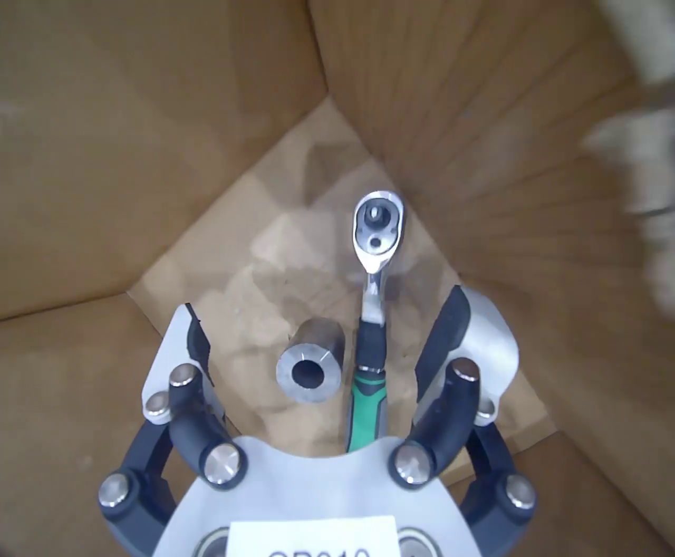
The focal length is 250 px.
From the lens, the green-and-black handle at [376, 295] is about 159 millimetres away.
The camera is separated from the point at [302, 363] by 157 millimetres.
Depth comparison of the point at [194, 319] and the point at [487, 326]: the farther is the point at [194, 319].
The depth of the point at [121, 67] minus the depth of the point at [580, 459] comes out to -85 millimetres.
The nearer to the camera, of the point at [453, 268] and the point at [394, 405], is the point at [453, 268].
